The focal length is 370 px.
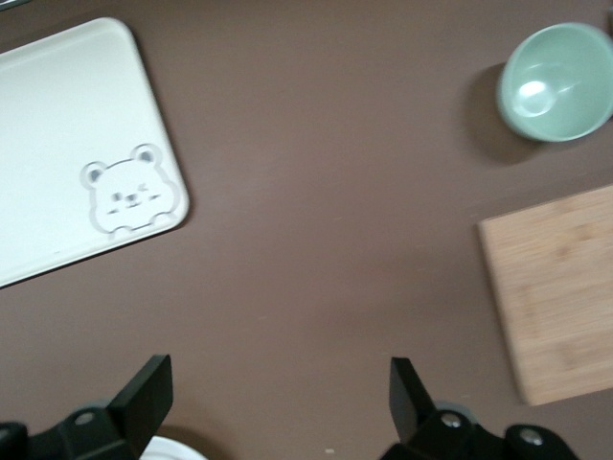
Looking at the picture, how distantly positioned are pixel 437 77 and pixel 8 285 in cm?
60.9

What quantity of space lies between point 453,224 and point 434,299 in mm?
96

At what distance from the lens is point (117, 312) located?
0.480m

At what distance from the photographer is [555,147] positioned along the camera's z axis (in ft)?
1.463

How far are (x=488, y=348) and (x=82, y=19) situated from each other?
0.655 metres

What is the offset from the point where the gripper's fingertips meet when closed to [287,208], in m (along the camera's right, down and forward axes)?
(-0.016, -0.089, 0.300)

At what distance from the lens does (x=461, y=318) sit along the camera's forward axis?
0.464 metres

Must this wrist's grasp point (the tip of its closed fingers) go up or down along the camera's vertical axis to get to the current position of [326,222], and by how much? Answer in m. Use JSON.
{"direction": "up", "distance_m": 0.071}

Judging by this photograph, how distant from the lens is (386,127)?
0.453m

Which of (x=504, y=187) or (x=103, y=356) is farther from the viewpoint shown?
(x=103, y=356)

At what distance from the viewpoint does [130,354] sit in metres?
0.483

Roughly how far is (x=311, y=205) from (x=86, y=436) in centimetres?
38.0

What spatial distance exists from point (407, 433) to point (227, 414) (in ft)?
1.400

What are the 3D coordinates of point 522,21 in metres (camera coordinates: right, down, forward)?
(0.255, -0.251, 0.438)

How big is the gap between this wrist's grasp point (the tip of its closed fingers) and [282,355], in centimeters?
32.8

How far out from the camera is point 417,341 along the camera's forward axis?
46.8 cm

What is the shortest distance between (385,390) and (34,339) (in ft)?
1.532

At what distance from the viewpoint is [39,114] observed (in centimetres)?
46.1

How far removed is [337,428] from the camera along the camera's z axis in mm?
479

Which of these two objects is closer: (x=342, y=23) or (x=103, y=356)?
(x=342, y=23)

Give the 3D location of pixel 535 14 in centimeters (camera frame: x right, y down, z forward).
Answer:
(27.0, -25.8, 43.8)

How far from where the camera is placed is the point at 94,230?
467mm

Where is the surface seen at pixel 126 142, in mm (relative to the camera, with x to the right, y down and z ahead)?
(-226, -111, 458)

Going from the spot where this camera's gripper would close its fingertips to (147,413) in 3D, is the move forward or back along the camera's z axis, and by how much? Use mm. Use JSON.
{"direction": "back", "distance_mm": 37}
